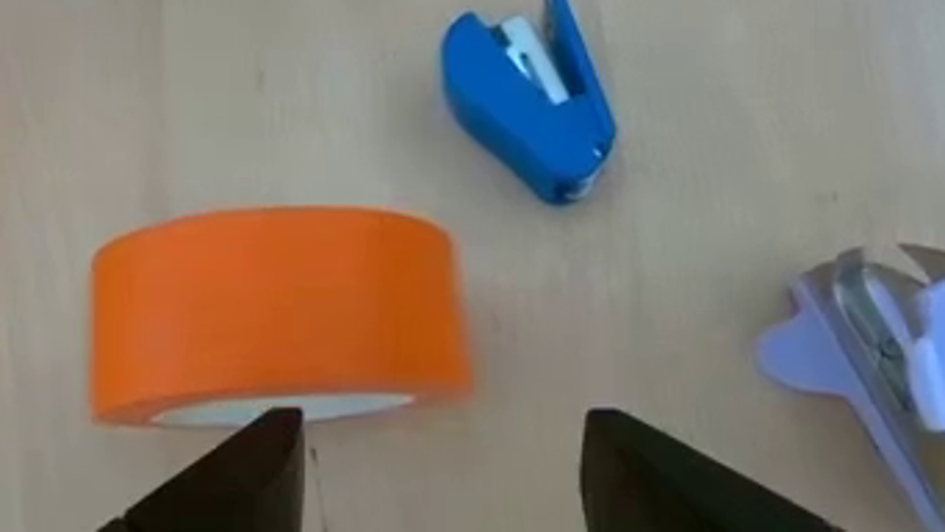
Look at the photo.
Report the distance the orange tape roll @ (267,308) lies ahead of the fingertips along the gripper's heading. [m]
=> Roughly 0.017 metres.
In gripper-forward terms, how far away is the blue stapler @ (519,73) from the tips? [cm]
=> I'd say 7.4 centimetres.
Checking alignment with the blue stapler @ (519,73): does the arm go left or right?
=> Confirmed: right.
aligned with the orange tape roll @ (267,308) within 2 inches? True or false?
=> true
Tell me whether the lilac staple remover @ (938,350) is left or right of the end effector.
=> Right, I think.
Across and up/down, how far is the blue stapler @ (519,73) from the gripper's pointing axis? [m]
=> Move 0.020 metres right and 0.037 metres up.
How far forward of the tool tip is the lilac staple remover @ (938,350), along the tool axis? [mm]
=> Approx. 17 millimetres.
